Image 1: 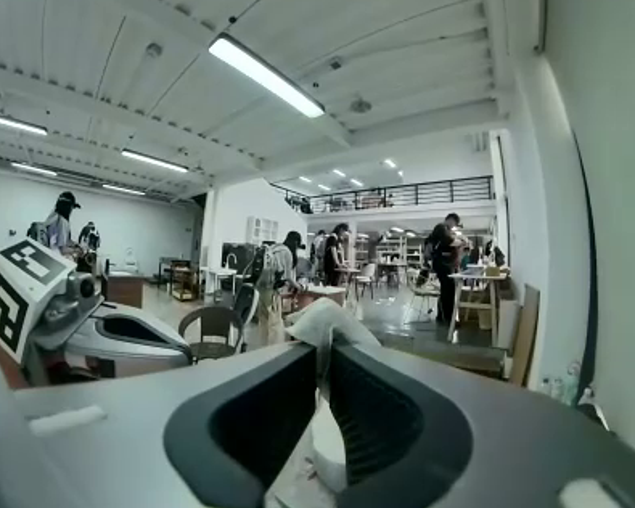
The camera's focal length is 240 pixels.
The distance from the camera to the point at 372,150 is 3.05 meters.
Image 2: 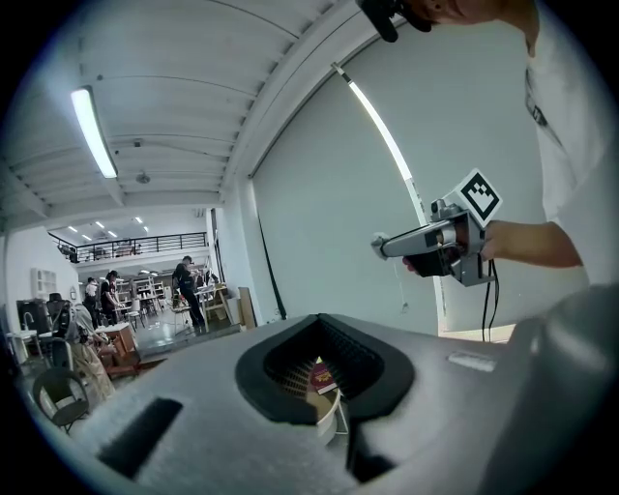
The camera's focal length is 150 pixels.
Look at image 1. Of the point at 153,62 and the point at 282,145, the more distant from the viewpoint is the point at 282,145.
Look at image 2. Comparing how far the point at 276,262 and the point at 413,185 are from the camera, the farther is the point at 276,262.
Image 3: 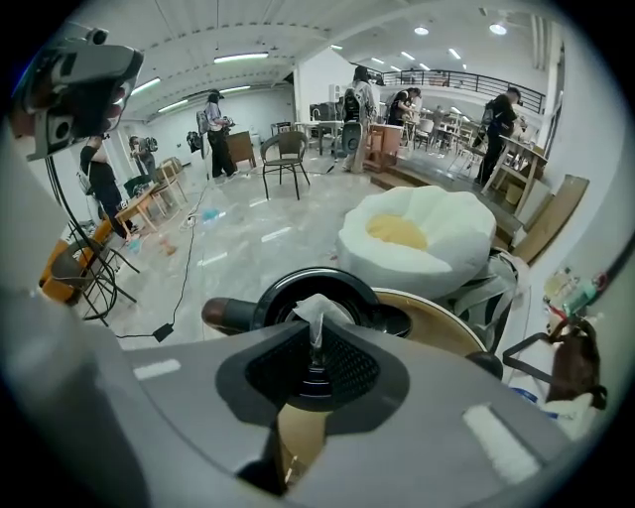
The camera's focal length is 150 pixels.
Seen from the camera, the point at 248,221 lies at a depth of 1.37 meters.
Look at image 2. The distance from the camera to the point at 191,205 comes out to 2.25 meters.
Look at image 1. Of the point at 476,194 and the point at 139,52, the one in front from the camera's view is the point at 139,52.
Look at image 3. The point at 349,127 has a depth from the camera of 1.80 meters.
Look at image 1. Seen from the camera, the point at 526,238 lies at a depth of 1.72 meters.
